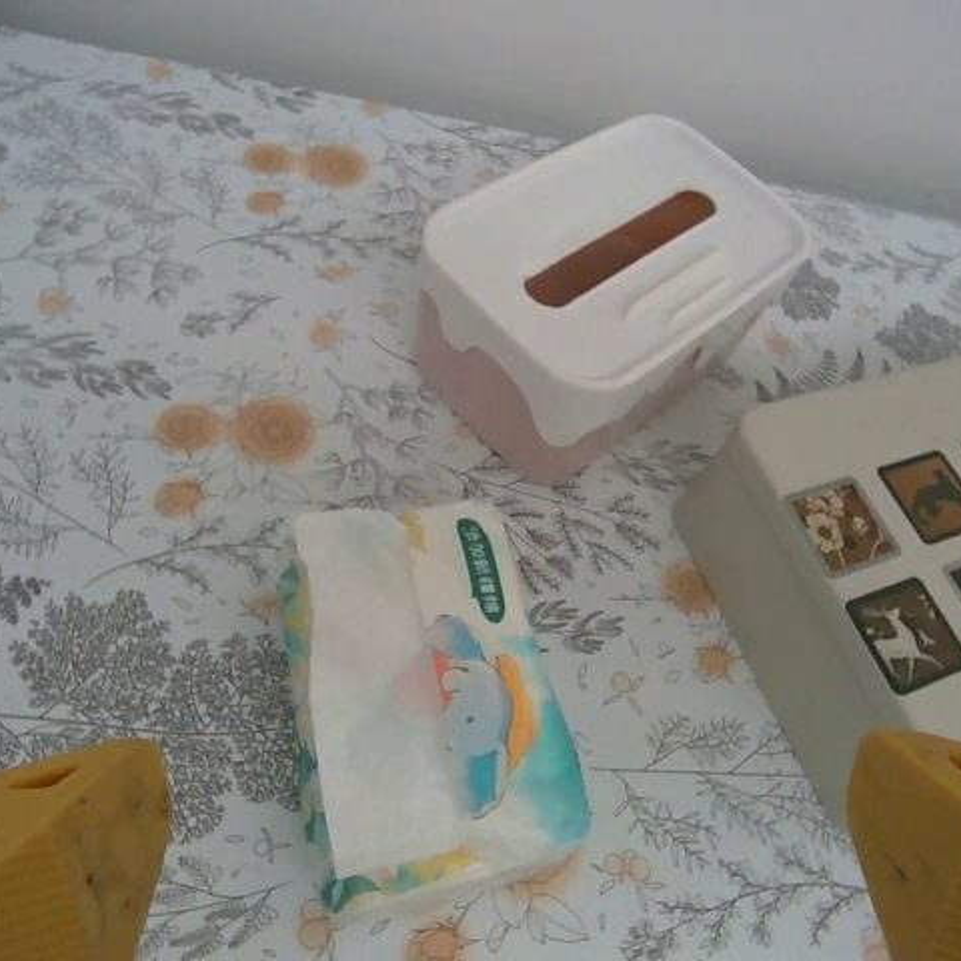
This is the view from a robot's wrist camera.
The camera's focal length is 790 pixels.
To be in line with the box seen at (591, 279), the fingertips should slide 0.041 meters to the right.
The white deer seen at (903, 645) sits 0.261 meters from the gripper's fingertips.
The approach-axis offset between the TCP and the box seen at (591, 279) is 0.303 meters.
